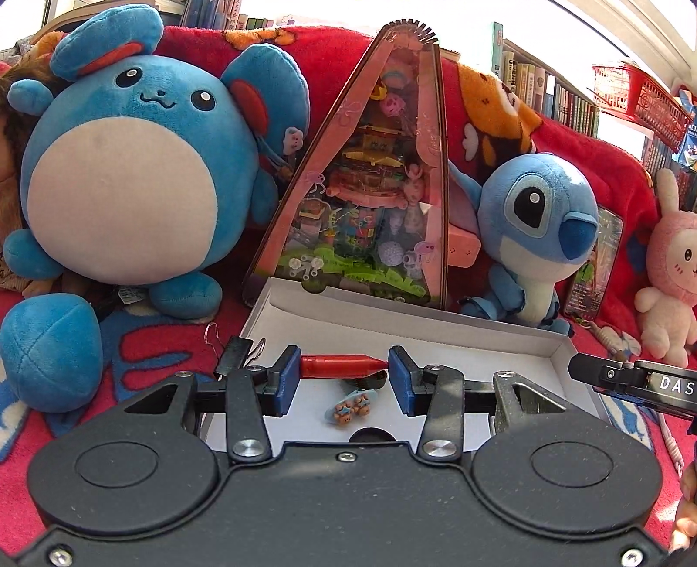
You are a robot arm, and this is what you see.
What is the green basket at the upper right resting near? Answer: The basket is red, not green; it's near the books.
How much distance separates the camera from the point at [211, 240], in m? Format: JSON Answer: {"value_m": 0.215}
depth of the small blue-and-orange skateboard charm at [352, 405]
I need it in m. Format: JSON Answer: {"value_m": 0.194}
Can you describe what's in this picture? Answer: A gripper holds a slim red object over a shallow white box, with plush toys, a triangular toy house and a red patterned blanket behind it and books in the background.
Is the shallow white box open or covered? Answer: It is open, with its inside in view.
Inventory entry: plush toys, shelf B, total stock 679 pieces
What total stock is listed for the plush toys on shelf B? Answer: The listed total stock is 679 pieces.
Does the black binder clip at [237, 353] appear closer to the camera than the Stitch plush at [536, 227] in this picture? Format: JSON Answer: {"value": true}
